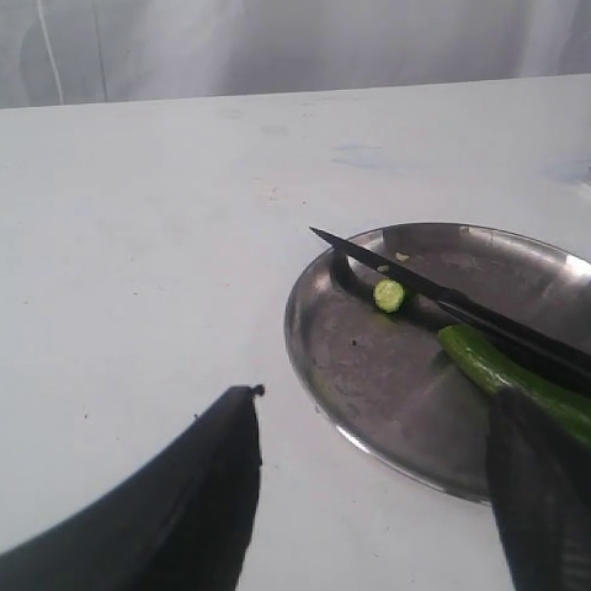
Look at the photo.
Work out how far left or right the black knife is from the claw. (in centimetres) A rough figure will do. 8 cm to the right
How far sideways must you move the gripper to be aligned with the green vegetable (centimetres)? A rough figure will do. 8 cm to the right
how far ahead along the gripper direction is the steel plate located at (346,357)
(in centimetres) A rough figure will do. 21 cm
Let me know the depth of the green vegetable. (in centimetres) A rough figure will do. 32 cm
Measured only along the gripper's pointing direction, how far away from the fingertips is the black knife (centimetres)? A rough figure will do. 23 cm
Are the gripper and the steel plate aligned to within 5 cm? no
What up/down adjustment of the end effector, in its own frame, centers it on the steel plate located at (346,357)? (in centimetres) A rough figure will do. 10 cm down
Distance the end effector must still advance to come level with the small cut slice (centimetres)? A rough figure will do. 26 cm
